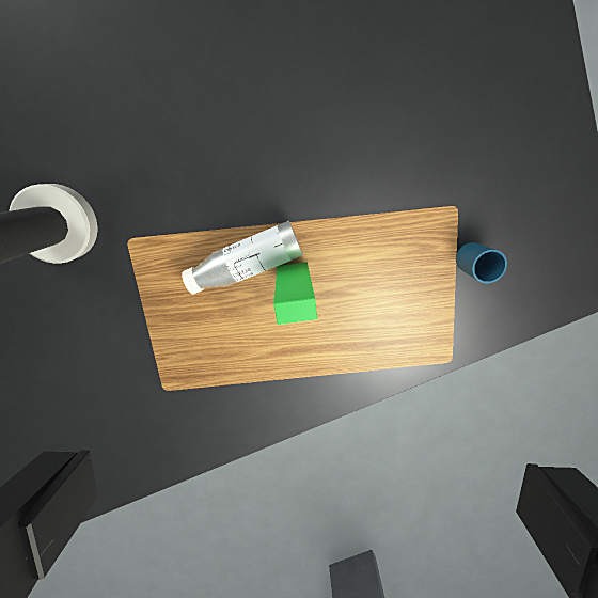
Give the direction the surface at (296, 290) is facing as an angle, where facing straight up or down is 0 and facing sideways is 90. 90°
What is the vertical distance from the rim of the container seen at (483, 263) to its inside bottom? 4.6 cm
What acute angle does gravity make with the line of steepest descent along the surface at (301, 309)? 90°
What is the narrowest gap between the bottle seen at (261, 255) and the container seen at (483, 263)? 19.3 cm
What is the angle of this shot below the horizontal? 71°
